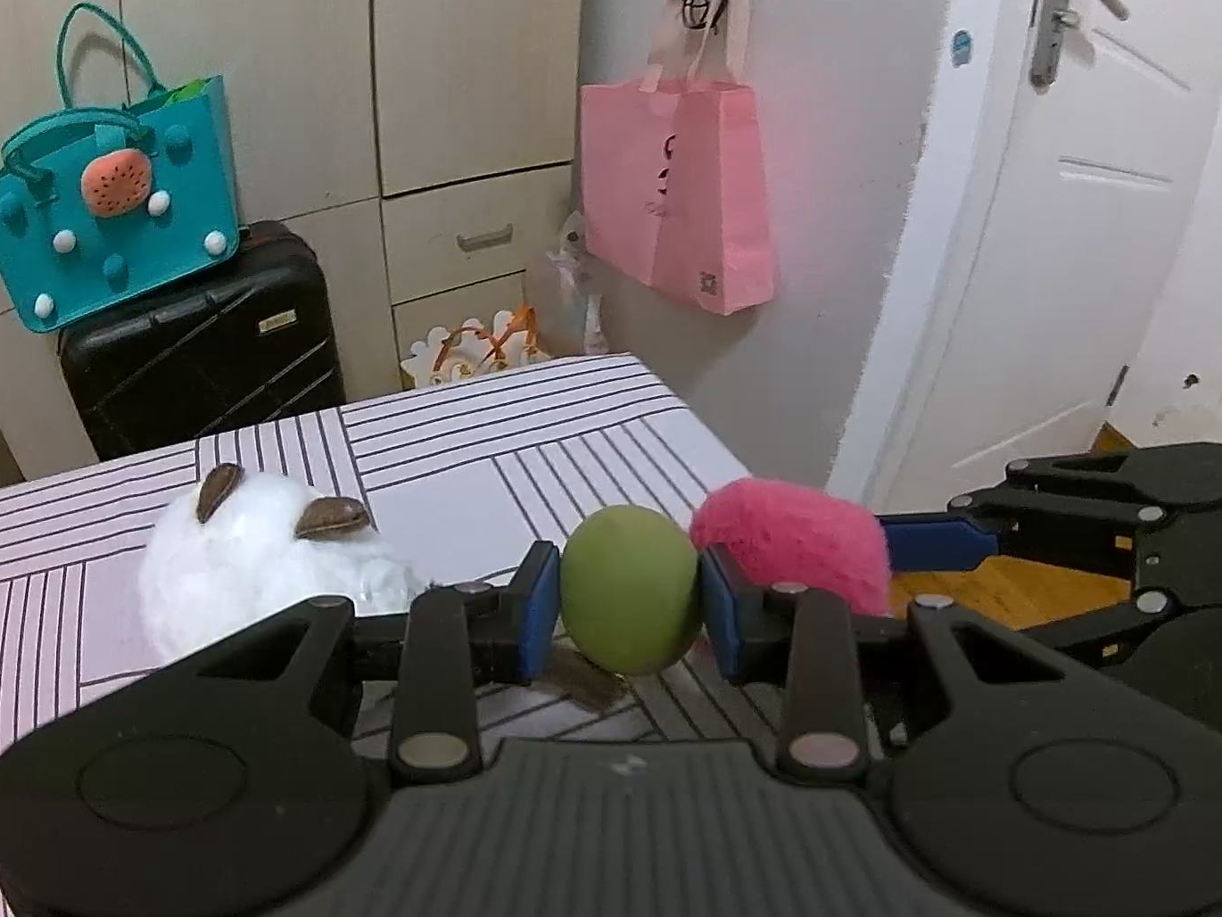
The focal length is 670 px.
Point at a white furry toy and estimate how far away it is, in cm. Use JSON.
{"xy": [243, 546], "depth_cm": 13.8}
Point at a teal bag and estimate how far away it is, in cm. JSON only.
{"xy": [99, 208], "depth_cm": 48.6}
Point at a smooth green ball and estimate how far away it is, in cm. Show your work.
Pixel: (629, 566)
Endpoints: (627, 505), (632, 675)
Apparent span = √((632 − 627)² + (675 − 505)²) = 170 px
Real span ≈ 3.7 cm
Depth = focal length × real span / apparent span = 670 × 3.7 / 170 = 14.6 cm
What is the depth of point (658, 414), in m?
0.300
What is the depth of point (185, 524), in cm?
14.0
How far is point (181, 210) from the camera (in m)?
0.574
